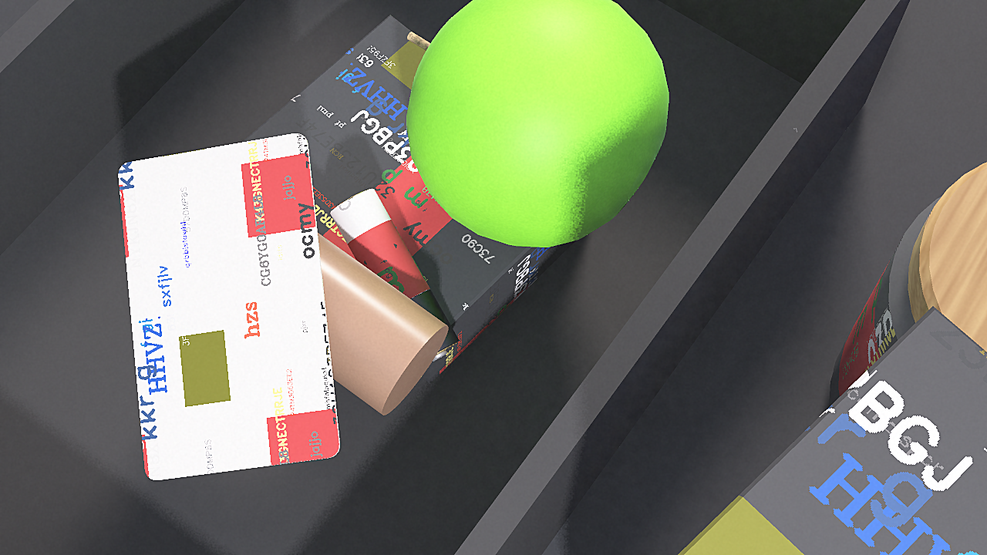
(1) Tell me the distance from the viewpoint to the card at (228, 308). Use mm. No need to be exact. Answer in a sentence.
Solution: Along the camera's viewing axis, the card at (228, 308) is 428mm out.
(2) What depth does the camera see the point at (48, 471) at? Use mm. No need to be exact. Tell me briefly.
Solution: Measured from the camera, the point at (48, 471) is 477mm away.
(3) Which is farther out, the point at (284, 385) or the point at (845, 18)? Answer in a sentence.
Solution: Ranking the point at (284, 385) and the point at (845, 18) by depth, the farther comes out as the point at (845, 18).
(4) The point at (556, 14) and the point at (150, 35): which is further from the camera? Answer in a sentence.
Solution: Between the point at (556, 14) and the point at (150, 35), the object deeper in the scene is the point at (150, 35).
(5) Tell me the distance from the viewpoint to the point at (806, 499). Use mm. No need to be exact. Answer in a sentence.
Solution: The point at (806, 499) has a depth from the camera of 276mm.
